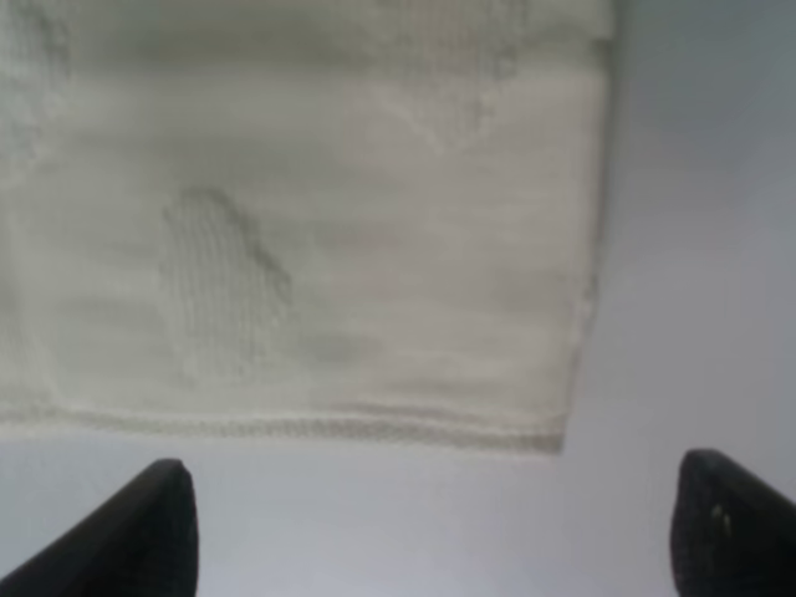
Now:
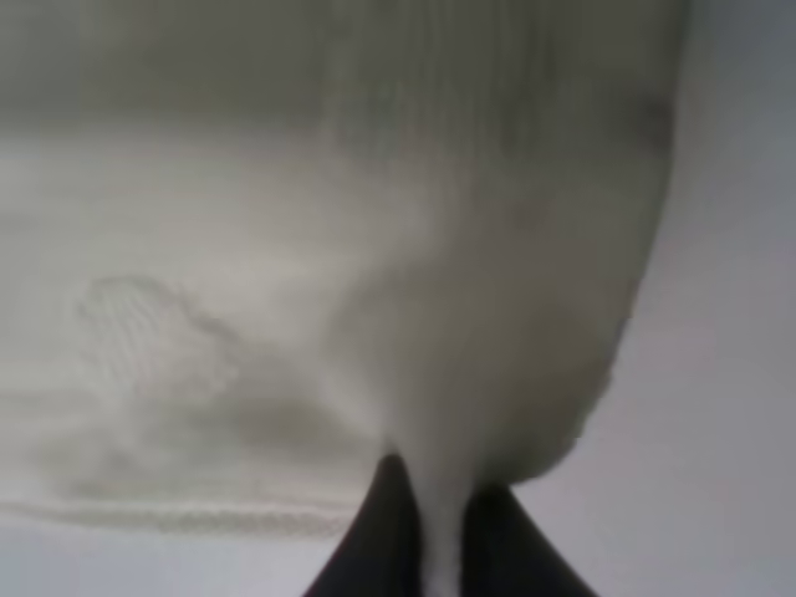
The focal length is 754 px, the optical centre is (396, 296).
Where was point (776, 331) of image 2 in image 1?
[789, 257]
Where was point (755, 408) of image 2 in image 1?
[771, 320]
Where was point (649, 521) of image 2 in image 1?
[686, 416]
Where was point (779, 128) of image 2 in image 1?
out of view
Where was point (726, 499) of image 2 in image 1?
[746, 396]
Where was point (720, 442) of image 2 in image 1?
[744, 348]
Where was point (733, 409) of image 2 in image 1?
[754, 321]
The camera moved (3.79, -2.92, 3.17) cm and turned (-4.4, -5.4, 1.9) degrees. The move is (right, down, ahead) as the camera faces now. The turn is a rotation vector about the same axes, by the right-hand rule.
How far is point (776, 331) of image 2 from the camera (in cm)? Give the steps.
Match in image 1: (789, 257)
Lens distortion: small
Corrected for the turn = (789, 257) rotated by (4.4, 5.4, -1.9) degrees = (885, 180)
Parallax in y = 180 − 331 = -151 px
Pixels from centre = 180 − 296 = -116 px
Depth = (focal length × move down − pixels from centre × move ahead) / parallax = (754 × (-2.92) − (-116) × 3.17) / (-151) = (-2201.68 − (-367.72)) / (-151) = -1833.96 / (-151) = 12.1 cm
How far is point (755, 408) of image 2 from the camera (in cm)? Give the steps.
Match in image 1: (771, 320)
Lens distortion: small
Corrected for the turn = (771, 320) rotated by (4.4, 5.4, -1.9) degrees = (864, 247)
Parallax in y = 247 − 408 = -161 px
Pixels from centre = 247 − 296 = -49 px
Depth = (focal length × move down − pixels from centre × move ahead) / parallax = (754 × (-2.92) − (-49) × 3.17) / (-161) = (-2201.68 − (-155.33)) / (-161) = -2046.35 / (-161) = 12.7 cm
